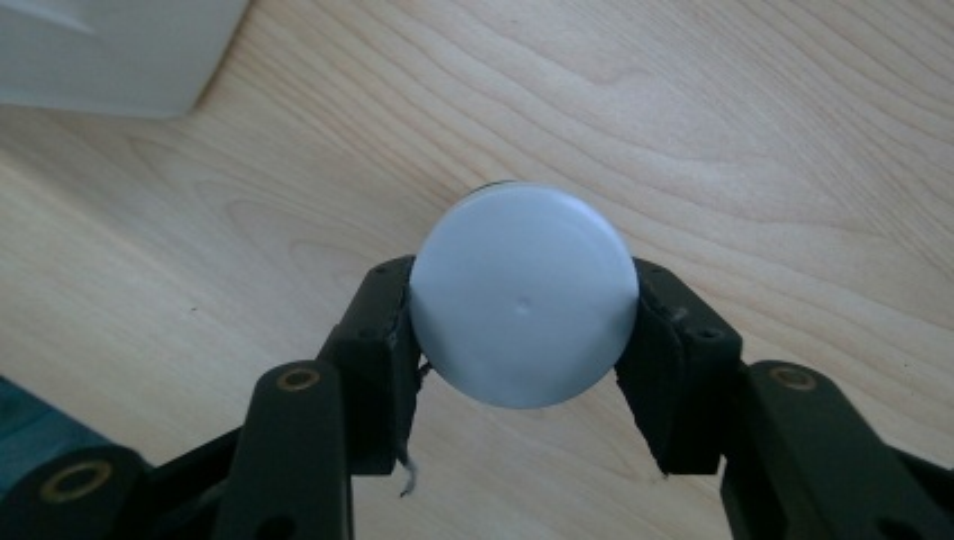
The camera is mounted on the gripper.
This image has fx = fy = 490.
Input: How far off is the round white cap at [525, 284] from whoever took this picture? Round it.
Output: 9 centimetres
Input: 9.5 centimetres wide hole, the round white cap at [525, 284] pass or not
Reply YES or NO.
Output: YES
